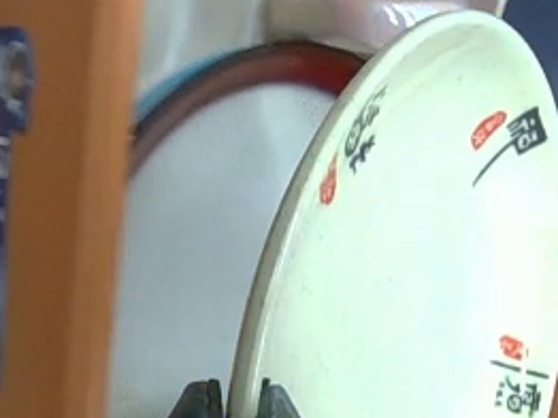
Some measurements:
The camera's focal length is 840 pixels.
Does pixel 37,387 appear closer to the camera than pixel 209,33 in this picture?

Yes

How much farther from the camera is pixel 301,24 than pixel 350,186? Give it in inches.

5.8

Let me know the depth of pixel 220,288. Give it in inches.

11.9

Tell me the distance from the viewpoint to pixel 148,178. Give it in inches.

11.3

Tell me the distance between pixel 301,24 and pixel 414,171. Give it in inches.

5.6

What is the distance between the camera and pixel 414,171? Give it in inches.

7.4

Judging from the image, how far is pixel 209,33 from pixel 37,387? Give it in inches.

6.9

